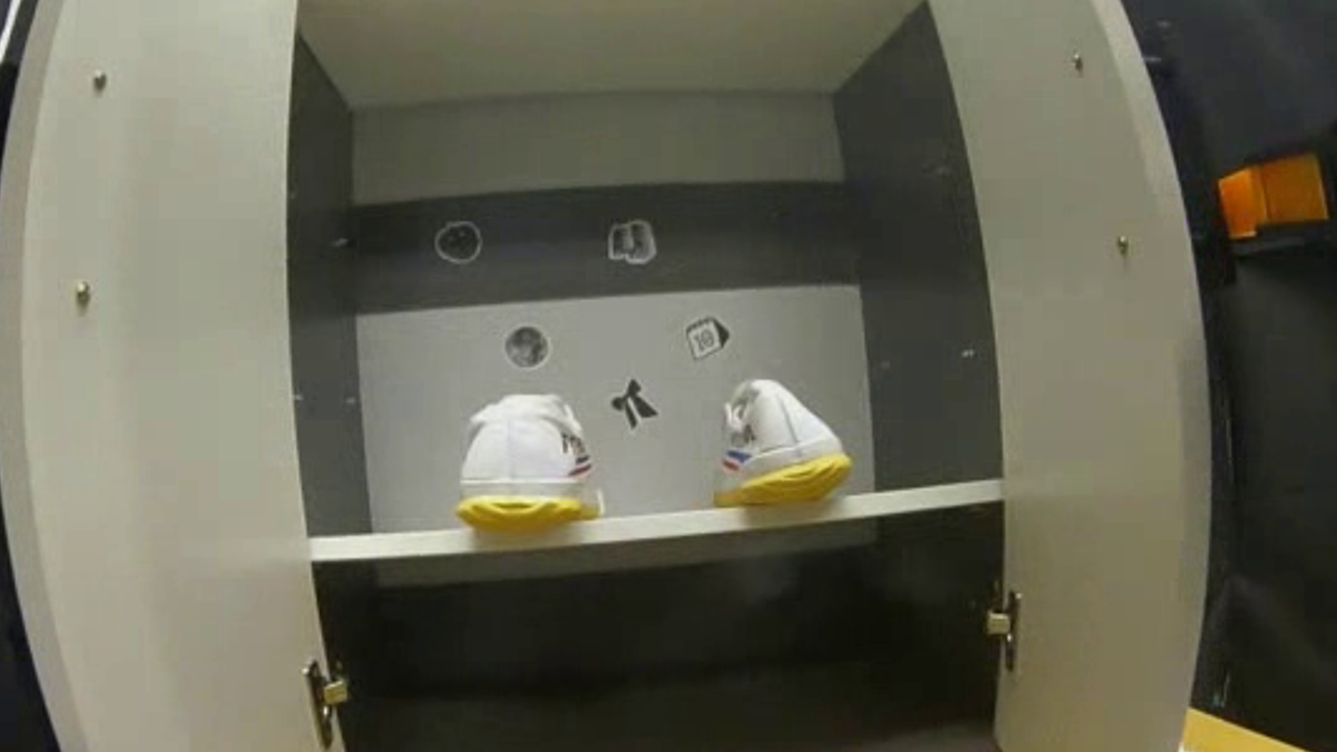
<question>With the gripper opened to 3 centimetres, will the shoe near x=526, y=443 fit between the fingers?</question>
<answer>no</answer>
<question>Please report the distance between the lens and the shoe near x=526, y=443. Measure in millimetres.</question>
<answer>about 445 millimetres</answer>
